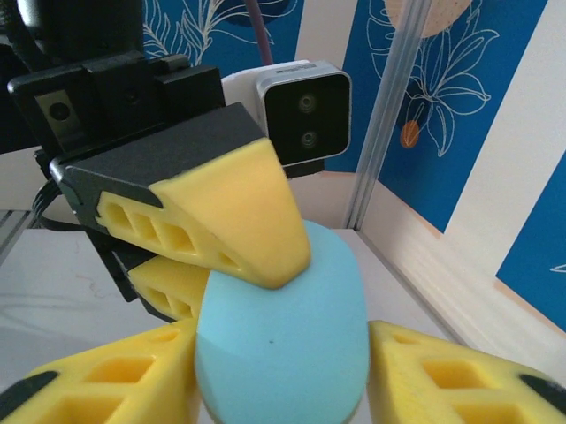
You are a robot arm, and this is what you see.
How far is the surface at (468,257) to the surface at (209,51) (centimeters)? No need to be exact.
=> Roughly 60 cm.
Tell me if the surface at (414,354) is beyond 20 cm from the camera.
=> No.
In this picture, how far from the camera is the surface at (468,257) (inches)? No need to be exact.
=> Roughly 23 in.
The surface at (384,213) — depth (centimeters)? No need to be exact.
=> Roughly 82 cm.
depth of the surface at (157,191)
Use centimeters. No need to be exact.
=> Roughly 8 cm.
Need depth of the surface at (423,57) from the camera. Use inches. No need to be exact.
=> Roughly 28 in.
